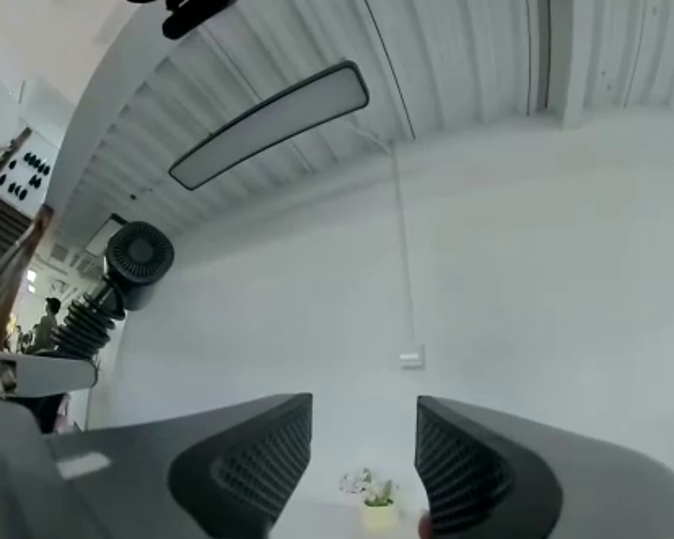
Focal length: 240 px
1. Does the point at <178, 267> lie beyond 2.7 feet of the camera? Return a boolean.
True
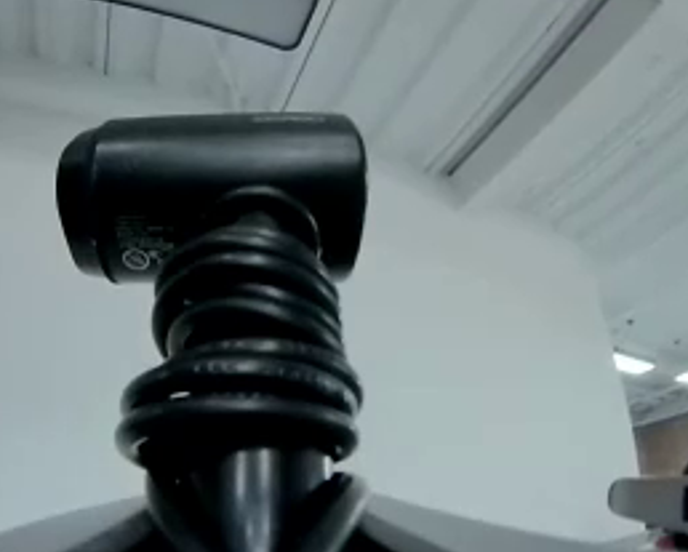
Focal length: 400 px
2. Does the point at <572, 337> lie beyond 4 feet of the camera? Return a boolean.
True
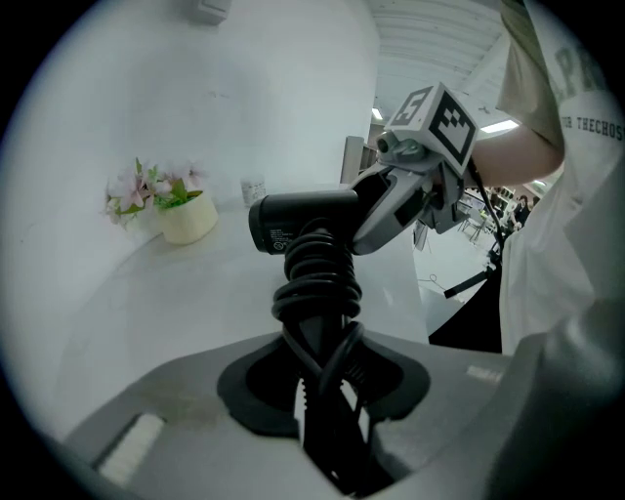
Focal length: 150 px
3. Does the point at <311, 196> lie beyond 0.6 feet of the camera? Return a boolean.
False
